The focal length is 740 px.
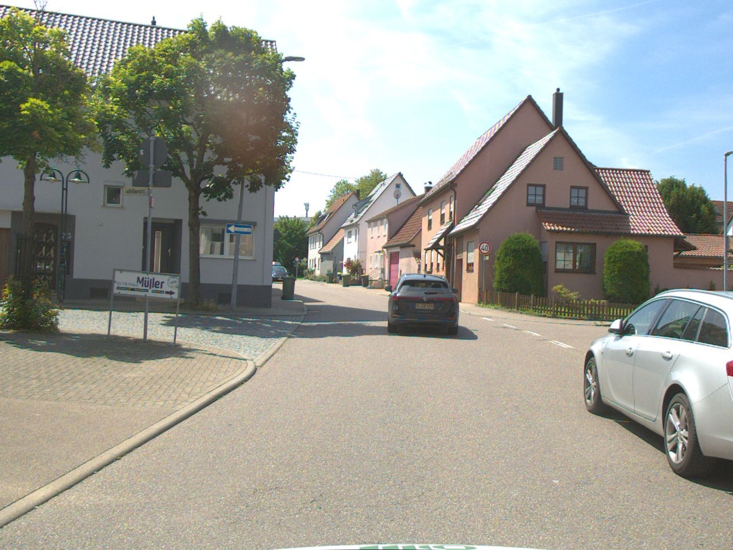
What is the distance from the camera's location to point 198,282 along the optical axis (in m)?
22.3

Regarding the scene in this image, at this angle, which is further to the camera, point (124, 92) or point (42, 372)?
point (124, 92)

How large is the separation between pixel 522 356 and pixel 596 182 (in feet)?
75.2

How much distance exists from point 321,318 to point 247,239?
4244mm

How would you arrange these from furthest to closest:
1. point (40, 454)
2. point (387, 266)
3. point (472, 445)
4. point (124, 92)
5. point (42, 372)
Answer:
point (387, 266), point (124, 92), point (42, 372), point (472, 445), point (40, 454)

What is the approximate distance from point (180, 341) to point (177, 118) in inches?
290

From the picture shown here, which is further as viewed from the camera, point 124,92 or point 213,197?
point 213,197

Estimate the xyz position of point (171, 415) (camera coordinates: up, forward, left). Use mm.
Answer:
(-1426, 7935, 2082)

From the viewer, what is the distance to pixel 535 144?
37752mm

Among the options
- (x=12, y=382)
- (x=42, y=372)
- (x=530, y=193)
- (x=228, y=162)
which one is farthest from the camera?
(x=530, y=193)

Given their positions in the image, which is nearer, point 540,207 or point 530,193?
point 540,207

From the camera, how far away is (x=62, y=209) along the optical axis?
23.9 metres

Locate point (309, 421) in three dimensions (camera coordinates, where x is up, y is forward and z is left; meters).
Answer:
(-1.47, 7.79, 0.60)

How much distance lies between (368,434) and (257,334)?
1056 centimetres

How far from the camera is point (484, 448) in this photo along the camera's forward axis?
21.8ft

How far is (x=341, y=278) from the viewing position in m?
75.5

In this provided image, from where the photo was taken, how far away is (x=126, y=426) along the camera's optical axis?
7.14 meters

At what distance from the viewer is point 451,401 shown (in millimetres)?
8995

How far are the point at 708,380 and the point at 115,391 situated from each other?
6511 millimetres

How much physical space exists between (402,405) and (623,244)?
25831 millimetres

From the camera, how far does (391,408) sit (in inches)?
335

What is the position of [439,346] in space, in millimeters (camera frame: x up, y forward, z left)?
(-1435, 15501, -1534)

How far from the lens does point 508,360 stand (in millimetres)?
13442
